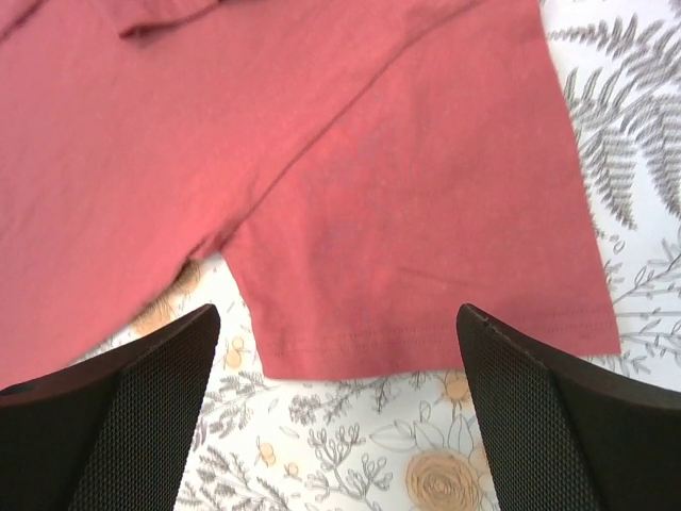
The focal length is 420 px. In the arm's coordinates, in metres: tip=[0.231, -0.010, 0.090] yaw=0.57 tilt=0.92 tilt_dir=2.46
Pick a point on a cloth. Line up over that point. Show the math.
Cloth: pixel (193, 138)
Going straight down, the gripper lands at: (397, 293)
Offset right in the image ≈ -0.137 m
Offset up in the image ≈ 0.096 m
Image right, in the arm's axes = (cos(yaw), sin(yaw)) = (cos(0.57), sin(0.57)) = (0.842, 0.540)
Image up, in the arm's axes = (-sin(yaw), cos(yaw)) = (-0.540, 0.842)
Move = offset right × image right + offset up × image up = -0.137 × (0.842, 0.540) + 0.096 × (-0.540, 0.842) = (-0.167, 0.007) m
New position = tip + move = (0.231, -0.010) + (-0.167, 0.007) = (0.064, -0.003) m
Distance to move = √((-0.167)² + 0.007²) = 0.167 m
Lined up before moving (within 0.02 m)? 0.167 ≥ 0.02, so no
